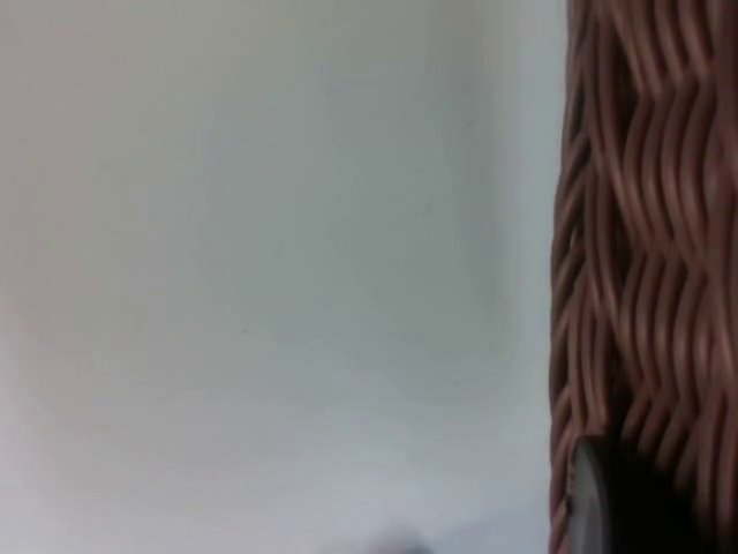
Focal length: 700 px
point 390,510 or point 32,368 in front: point 32,368
point 42,356 z-depth (inches): 11.6
point 43,321 distance from viewpoint (inches): 11.6
Euclidean distance point 136,188 to point 42,356 (inches): 3.1
point 32,418 range from camera (inches): 11.6
point 63,407 distance to camera (inches): 11.8
point 136,188 range from camera (inches): 11.9
